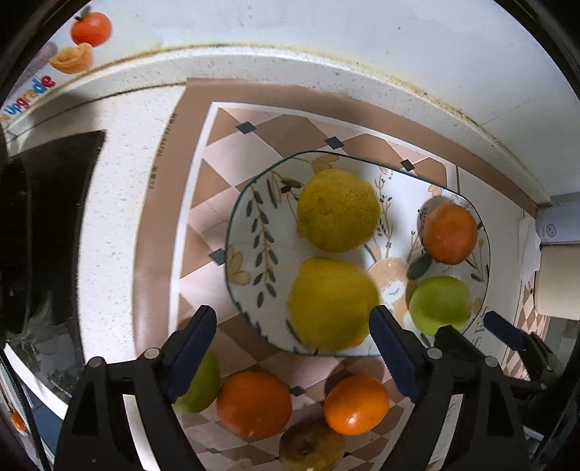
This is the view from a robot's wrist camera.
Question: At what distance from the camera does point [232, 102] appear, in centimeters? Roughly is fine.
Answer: 18 cm

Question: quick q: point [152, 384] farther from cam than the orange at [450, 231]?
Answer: no

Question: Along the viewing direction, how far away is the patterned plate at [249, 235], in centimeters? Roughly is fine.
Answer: 16 cm

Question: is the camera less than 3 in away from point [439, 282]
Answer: no

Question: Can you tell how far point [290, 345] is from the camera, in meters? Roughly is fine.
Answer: 0.15 m

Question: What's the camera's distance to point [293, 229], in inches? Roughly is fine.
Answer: 7 in

